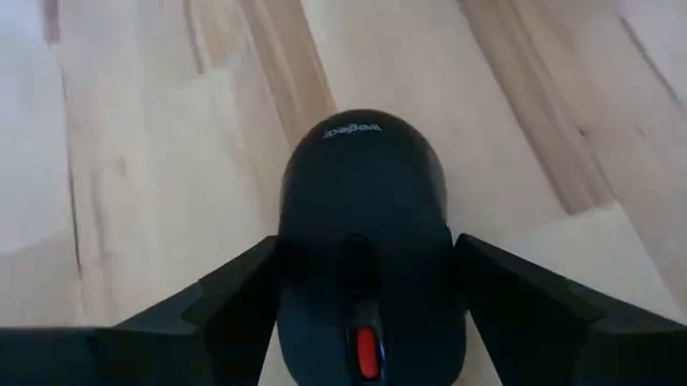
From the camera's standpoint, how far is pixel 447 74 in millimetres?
138

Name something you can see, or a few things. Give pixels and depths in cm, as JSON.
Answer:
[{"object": "black computer mouse", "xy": [365, 236], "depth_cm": 9.0}]

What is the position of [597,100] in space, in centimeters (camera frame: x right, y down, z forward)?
(9.6, -3.4, 12.7)

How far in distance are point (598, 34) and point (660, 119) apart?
0.128 ft

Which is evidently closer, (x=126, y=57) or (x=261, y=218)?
(x=261, y=218)

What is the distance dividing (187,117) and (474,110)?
12.0cm

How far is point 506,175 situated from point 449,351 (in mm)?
67

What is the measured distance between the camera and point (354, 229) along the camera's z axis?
91mm

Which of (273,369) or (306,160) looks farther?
(273,369)

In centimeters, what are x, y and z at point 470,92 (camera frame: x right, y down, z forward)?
(5.1, -3.9, 13.5)

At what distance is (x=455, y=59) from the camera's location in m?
0.138

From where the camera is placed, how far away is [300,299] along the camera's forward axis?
9.3 cm

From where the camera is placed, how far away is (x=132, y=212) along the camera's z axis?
14.6 cm

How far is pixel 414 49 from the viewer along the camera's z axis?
5.58 inches

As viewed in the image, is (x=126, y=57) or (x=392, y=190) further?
(x=126, y=57)

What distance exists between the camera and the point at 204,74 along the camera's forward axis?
0.155 meters

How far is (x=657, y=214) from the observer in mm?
117

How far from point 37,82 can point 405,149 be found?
0.605 ft
